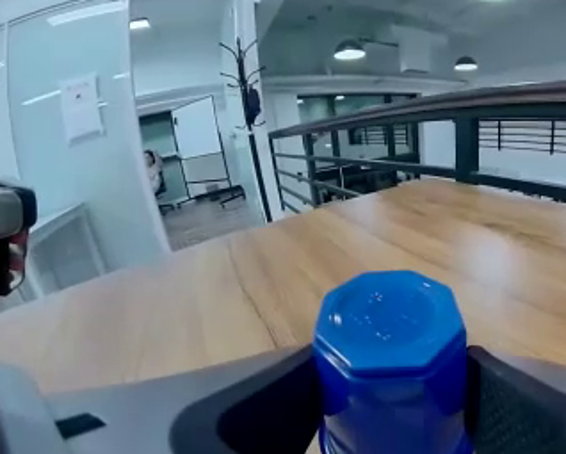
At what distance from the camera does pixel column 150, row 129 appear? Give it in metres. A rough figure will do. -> Approximately 5.10 m.
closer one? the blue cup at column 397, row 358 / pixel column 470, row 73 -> The blue cup at column 397, row 358, I think.
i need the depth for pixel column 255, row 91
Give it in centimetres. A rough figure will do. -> I'd say 212 cm.
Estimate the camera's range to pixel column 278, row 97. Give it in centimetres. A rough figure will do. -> I'd estimate 515 cm.
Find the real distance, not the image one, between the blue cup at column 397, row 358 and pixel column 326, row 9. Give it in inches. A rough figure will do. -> About 216 in, straight-line.
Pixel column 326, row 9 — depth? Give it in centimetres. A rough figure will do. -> Roughly 399 cm.
